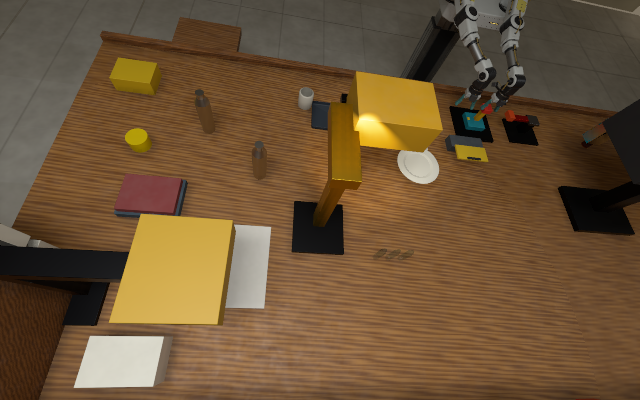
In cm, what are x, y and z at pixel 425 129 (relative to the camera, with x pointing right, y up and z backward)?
(36.1, 24.2, -98.2)

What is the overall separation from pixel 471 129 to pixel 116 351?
6.475 ft

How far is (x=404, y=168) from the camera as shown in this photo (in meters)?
1.52

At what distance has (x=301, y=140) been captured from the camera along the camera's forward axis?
149.7 cm

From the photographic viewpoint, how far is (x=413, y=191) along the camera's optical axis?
58.54 inches

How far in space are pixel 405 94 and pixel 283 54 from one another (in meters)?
2.22

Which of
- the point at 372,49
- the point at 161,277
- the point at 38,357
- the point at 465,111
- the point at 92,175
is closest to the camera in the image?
the point at 161,277

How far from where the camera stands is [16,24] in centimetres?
243.4

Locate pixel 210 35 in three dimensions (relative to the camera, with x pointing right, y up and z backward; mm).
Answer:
(-797, 1198, -2086)

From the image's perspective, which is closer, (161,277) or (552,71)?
(161,277)

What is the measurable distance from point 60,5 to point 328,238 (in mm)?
3359

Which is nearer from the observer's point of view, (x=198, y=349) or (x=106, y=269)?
(x=106, y=269)

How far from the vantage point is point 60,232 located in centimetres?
111.5

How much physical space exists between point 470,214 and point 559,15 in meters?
4.72

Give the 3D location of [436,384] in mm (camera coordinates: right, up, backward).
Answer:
(457, -724, -1124)

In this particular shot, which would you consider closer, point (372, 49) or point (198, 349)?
point (198, 349)

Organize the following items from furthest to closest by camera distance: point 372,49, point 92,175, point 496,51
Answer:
1. point 496,51
2. point 372,49
3. point 92,175

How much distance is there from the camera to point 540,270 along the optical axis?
1423mm

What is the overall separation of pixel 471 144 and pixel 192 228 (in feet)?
5.02

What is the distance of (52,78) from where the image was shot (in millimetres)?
2278

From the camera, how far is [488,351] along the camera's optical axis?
1213mm

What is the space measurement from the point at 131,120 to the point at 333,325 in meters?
1.32

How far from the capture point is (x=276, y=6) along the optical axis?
313.8 centimetres
